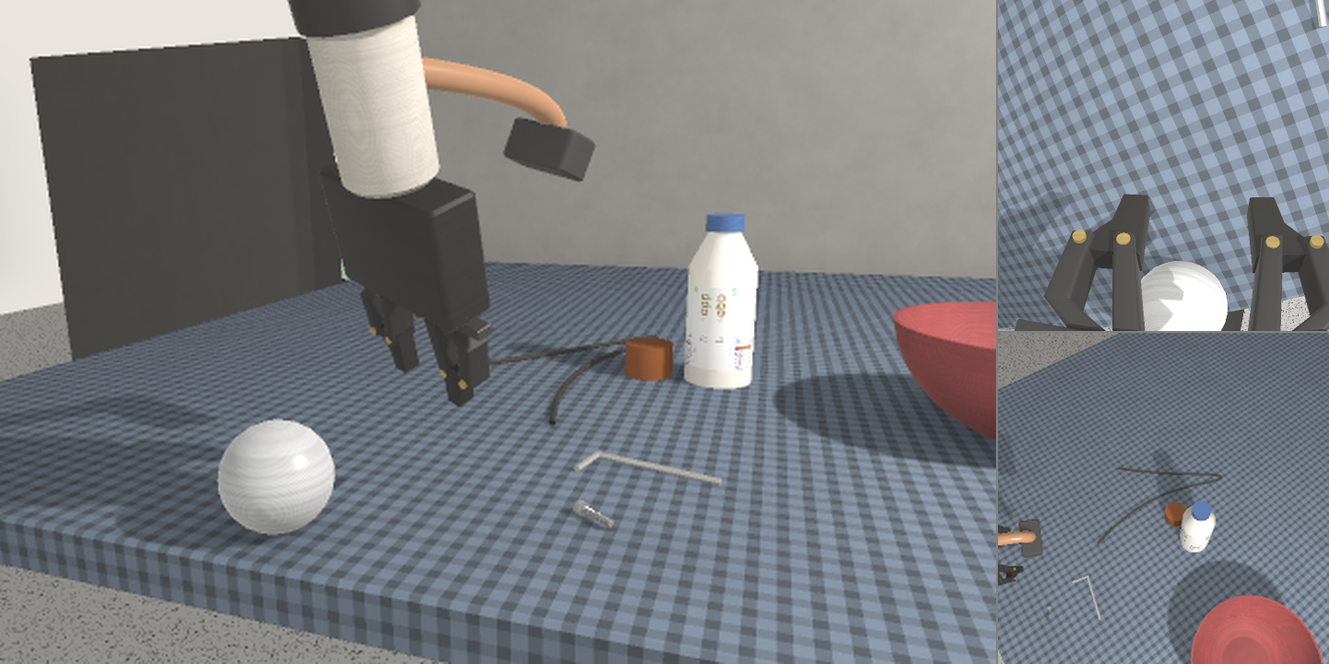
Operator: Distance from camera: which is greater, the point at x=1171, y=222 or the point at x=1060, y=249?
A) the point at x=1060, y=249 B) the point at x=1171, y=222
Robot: A
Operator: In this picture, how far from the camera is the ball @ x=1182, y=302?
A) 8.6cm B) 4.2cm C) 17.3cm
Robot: C
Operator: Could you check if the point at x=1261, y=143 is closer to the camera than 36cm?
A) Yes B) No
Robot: A
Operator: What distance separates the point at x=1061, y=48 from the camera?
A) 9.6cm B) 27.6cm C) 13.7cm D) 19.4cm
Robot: D
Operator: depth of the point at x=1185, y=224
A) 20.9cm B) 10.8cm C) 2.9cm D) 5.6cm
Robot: A
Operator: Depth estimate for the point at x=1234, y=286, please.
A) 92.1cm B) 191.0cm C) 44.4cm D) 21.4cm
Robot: D
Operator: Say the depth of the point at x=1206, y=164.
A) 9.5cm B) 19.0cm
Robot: B
